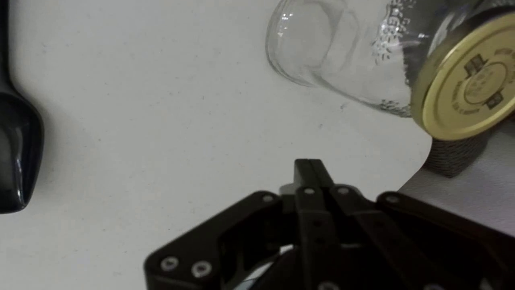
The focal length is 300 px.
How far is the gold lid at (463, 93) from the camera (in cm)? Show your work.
Physical span ≈ 5.8 cm
Edges: (463, 25), (463, 138)
Span in pixels = 138 - 25 = 113 px
Distance = focal length * physical span / span in pixels = 300 * 5.8 / 113 = 15.4 cm
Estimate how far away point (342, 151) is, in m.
0.371
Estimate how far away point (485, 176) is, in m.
0.629
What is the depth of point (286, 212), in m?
0.122
